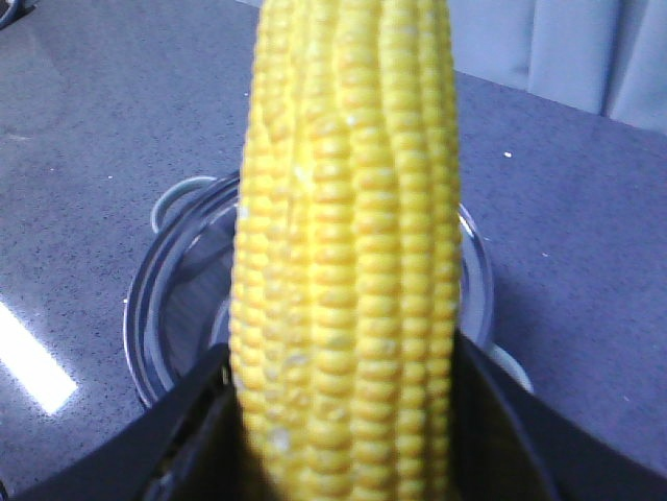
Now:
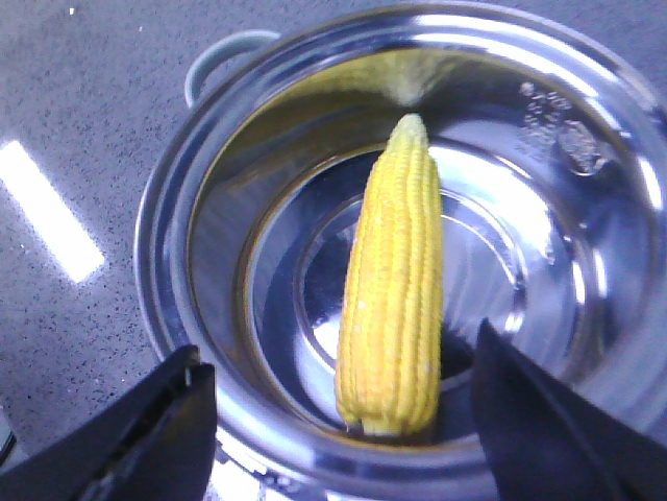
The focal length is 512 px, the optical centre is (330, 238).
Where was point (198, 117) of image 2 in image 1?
[163, 238]
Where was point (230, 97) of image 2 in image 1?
[184, 222]
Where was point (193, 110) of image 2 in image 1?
[159, 233]
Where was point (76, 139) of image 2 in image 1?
[64, 266]
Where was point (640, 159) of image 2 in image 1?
hidden
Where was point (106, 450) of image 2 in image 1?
on the gripper
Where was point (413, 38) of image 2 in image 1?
hidden
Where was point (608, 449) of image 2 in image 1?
on the gripper
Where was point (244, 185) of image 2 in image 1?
[199, 280]
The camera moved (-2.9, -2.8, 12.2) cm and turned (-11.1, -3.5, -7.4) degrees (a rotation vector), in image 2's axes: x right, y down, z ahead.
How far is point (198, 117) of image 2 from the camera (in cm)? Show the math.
In image 1: (163, 238)
Lens distortion: small
Corrected for the turn = (163, 238) rotated by (11.1, 3.5, 7.4) degrees = (201, 119)
Disparity in x = 201 - 198 = 3 px, too small to triangulate
Depth by eye ≈ 25.8 cm
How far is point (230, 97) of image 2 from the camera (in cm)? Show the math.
In image 1: (184, 222)
Lens distortion: small
Corrected for the turn = (184, 222) rotated by (11.1, 3.5, 7.4) degrees = (223, 105)
Disparity in y = 105 - 97 = 8 px, too small to triangulate
Depth by eye ≈ 26.5 cm
